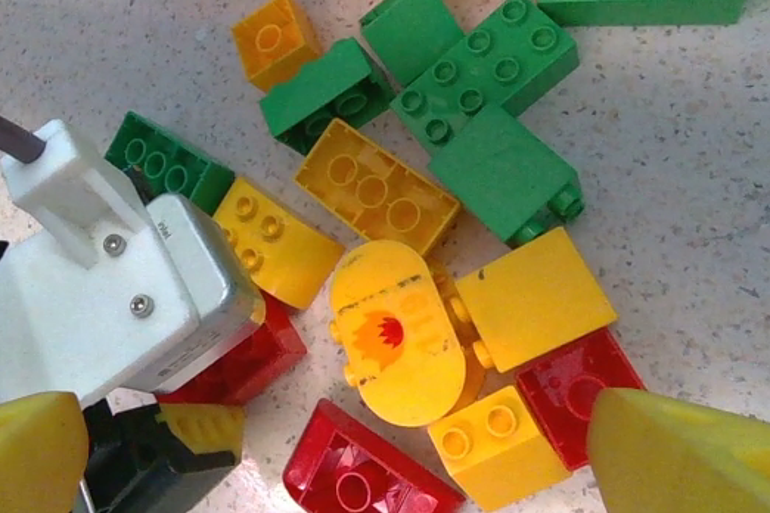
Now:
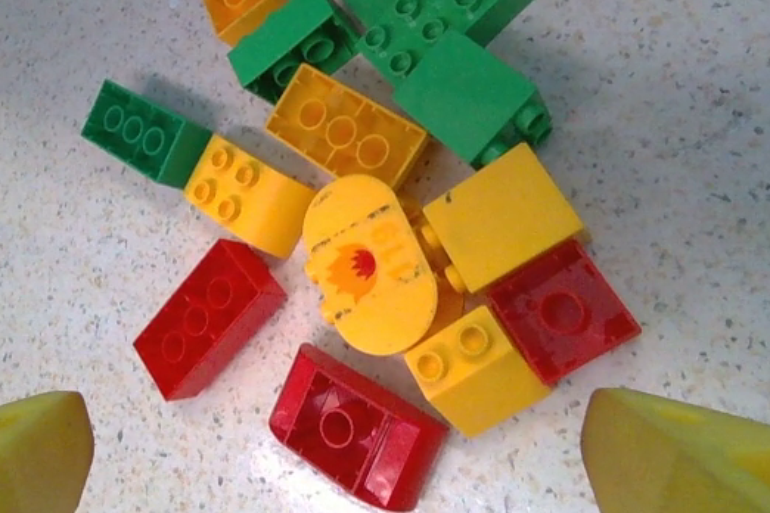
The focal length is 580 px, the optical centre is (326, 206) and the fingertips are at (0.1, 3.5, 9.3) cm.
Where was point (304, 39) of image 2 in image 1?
[339, 94]
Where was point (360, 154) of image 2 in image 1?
[390, 216]
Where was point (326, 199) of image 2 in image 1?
[355, 262]
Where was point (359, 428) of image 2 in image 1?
[376, 494]
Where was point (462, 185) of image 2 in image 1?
[496, 263]
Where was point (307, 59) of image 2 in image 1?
[340, 113]
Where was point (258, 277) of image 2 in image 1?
[277, 329]
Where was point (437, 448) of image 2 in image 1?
out of view
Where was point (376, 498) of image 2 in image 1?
out of view
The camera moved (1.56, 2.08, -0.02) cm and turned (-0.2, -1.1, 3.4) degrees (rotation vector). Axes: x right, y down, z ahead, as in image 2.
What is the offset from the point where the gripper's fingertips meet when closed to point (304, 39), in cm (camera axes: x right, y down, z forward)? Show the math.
Same point in image 1: (339, 94)
Lens distortion: small
Corrected for the turn = (339, 94) rotated by (0.2, 1.1, -3.4) degrees = (343, 91)
Disparity in y = 91 − 39 = 52 px
Pixels from centre = 91 − 206 = -115 px
Depth = (focal length × move down − pixels from centre × move ahead) ÷ disparity = (580 × 2.08 − (-115) × (-0.02)) ÷ 52 = (1206.4 − 2.3) ÷ 52 = 1204.1 ÷ 52 = 23.2 cm
Right of the camera = (x − centre x) × depth ÷ focal length = (304 − 326) × 23.2 ÷ 580 = -0.9 cm
Down from the camera = (y − centre y) × depth ÷ focal length = (39 − 206) × 23.2 ÷ 580 = -6.7 cm
Offset = (right, down, depth) − fingertips = (-0.9, -6.7, 23.2) − (0.1, 3.5, 9.3) = (-1.0, -10.2, 13.9) cm
Between the fingers? no
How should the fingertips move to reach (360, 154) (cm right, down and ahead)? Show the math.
Same point in image 1: (390, 216)
Lens distortion: small
Corrected for the turn = (390, 216) rotated by (0.2, 1.1, -3.4) degrees = (402, 210)
Disparity in y = 210 − 154 = 56 px
Pixels from centre = 210 − 206 = 4 px
Depth = (focal length × move down − pixels from centre × move ahead) ÷ disparity = (580 × 2.08 − 4 × (-0.02)) ÷ 56 = (1206.4 − (-0.08)) ÷ 56 = 1206.48 ÷ 56 = 21.5 cm
Right of the camera = (x − centre x) × depth ÷ focal length = (360 − 326) × 21.5 ÷ 580 = 1.3 cm
Down from the camera = (y − centre y) × depth ÷ focal length = (154 − 206) × 21.5 ÷ 580 = -1.9 cm
Offset = (right, down, depth) − fingertips = (1.3, -1.9, 21.5) − (0.1, 3.5, 9.3) = (1.2, -5.4, 12.2) cm
Between the fingers? no
